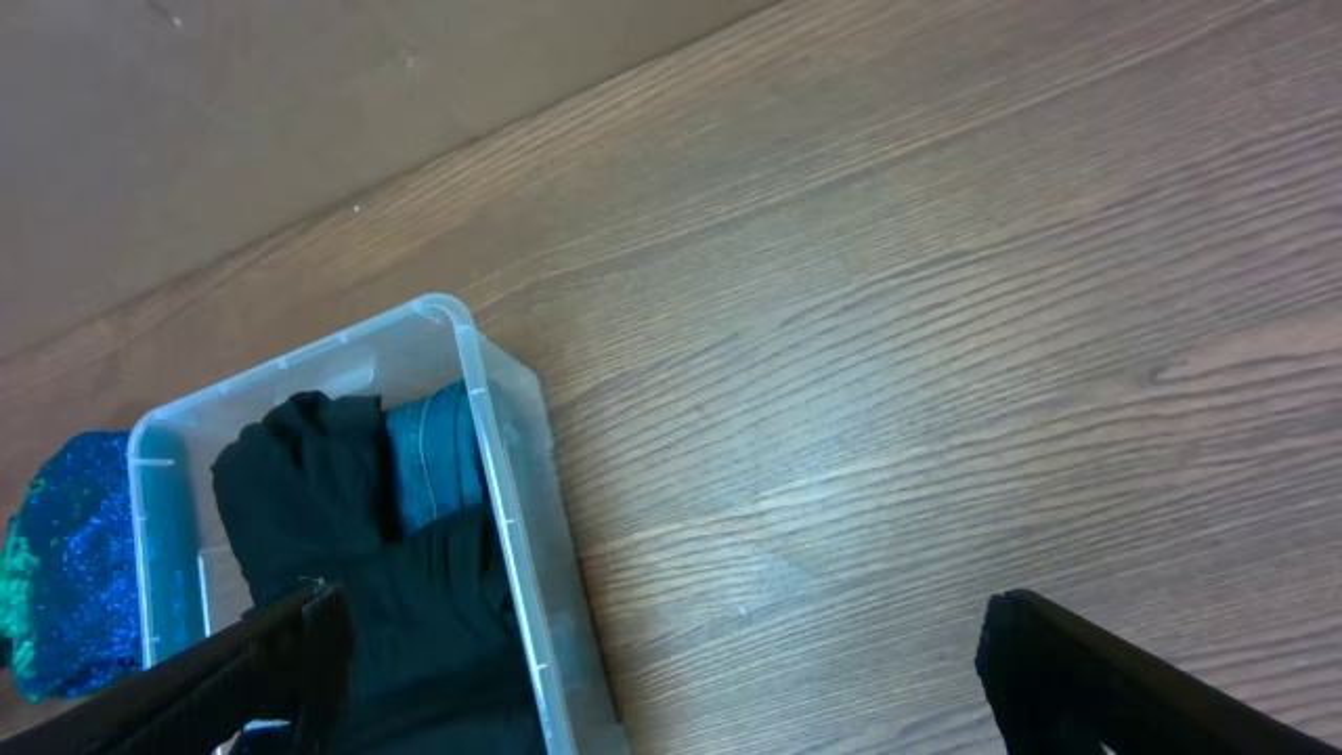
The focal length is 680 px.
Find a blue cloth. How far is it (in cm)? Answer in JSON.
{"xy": [430, 426], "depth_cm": 47.1}
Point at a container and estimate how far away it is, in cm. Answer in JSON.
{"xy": [412, 349], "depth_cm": 46.5}
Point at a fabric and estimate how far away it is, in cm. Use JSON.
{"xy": [68, 569], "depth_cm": 56.5}
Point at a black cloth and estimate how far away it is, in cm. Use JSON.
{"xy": [441, 688], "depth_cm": 40.9}
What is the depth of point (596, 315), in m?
0.55
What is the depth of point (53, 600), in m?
0.56
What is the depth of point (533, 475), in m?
0.48
